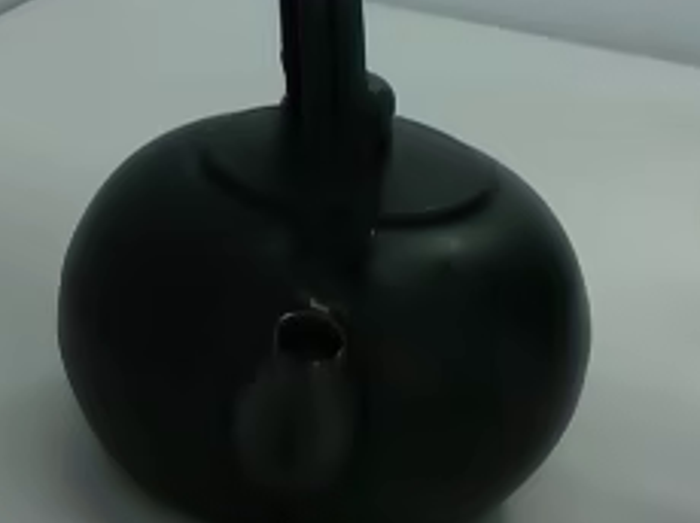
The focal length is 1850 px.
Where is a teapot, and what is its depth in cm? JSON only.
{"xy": [324, 314], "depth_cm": 40.8}
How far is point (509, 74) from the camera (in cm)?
82.3
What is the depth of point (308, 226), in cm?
42.0
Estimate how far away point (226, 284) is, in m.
0.415
